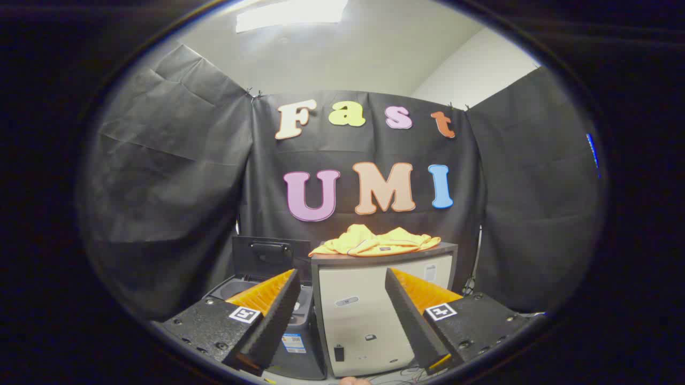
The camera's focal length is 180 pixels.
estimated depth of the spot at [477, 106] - 100.2 centimeters
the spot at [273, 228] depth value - 89.3 centimeters
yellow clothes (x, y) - [377, 241]
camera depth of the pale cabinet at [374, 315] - 35.6 centimeters
